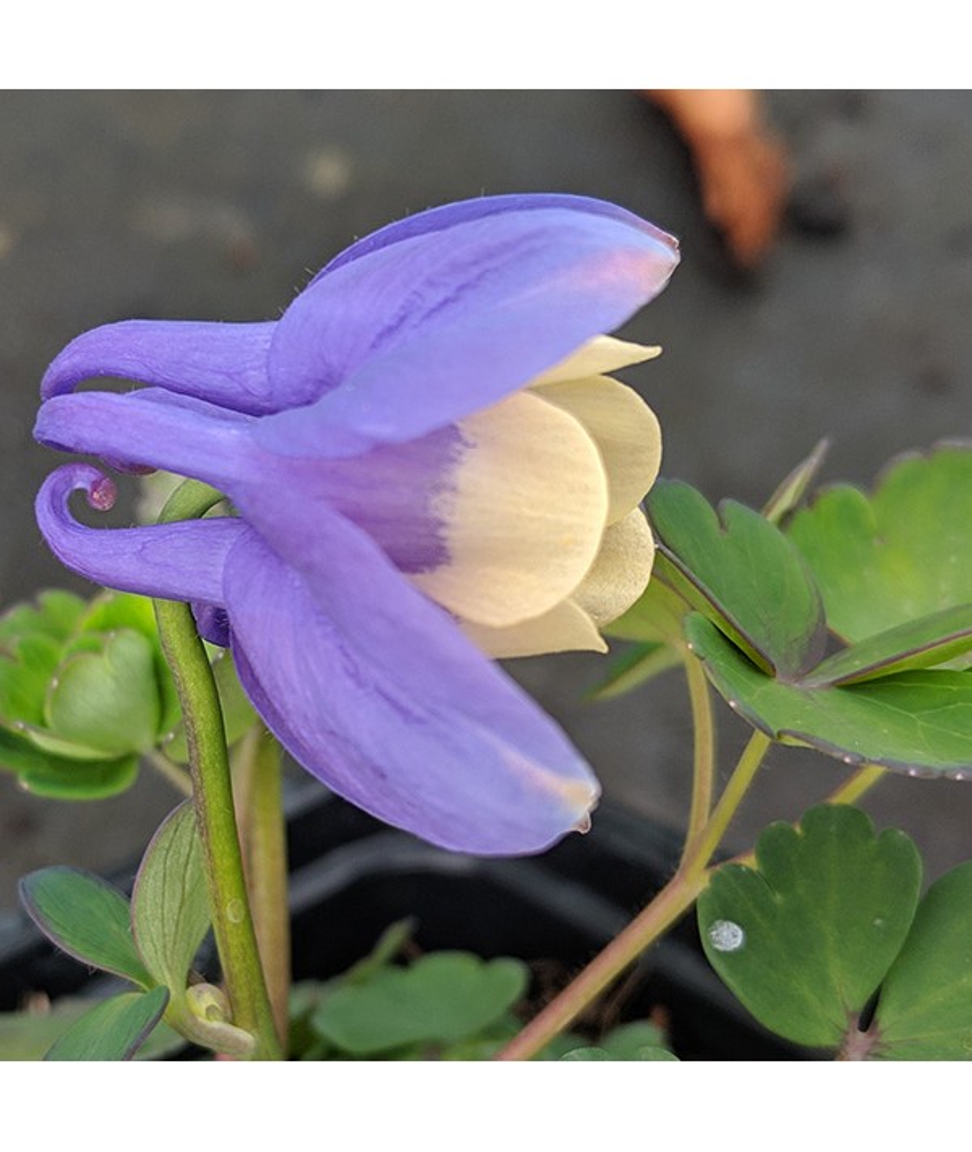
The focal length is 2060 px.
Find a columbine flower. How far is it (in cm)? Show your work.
Location: (396, 498)
Opposite edges: (371, 809), (425, 216)
Apparent size = sqrt((425 - 371)^2 + (809 - 216)^2) = 595 px
Actual size: about 3.4 cm
Depth = focal length * actual size / apparent size = 2060 * 3.4 / 595 = 11.8 cm
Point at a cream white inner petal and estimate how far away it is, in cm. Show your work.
Location: (517, 512)
Opposite edges: (485, 624), (551, 404)
Apparent size = sqrt((551 - 485)^2 + (624 - 404)^2) = 230 px
Actual size: about 1.3 cm
Depth = focal length * actual size / apparent size = 2060 * 1.3 / 230 = 11.6 cm
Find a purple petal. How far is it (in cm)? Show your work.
Location: (452, 323)
Opposite edges: (255, 430), (663, 235)
Apparent size = sqrt((663 - 255)^2 + (430 - 235)^2) = 452 px
Actual size: about 2.5 cm
Depth = focal length * actual size / apparent size = 2060 * 2.5 / 452 = 11.4 cm
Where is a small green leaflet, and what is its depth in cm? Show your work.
Location: (812, 921)
Opposite edges: (754, 1015), (870, 823)
Apparent size = sqrt((870 - 754)^2 + (1015 - 823)^2) = 224 px
Actual size: about 1.6 cm
Depth = focal length * actual size / apparent size = 2060 * 1.6 / 224 = 14.7 cm
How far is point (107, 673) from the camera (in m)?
0.167
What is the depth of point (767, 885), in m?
0.153
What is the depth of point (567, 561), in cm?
11.8
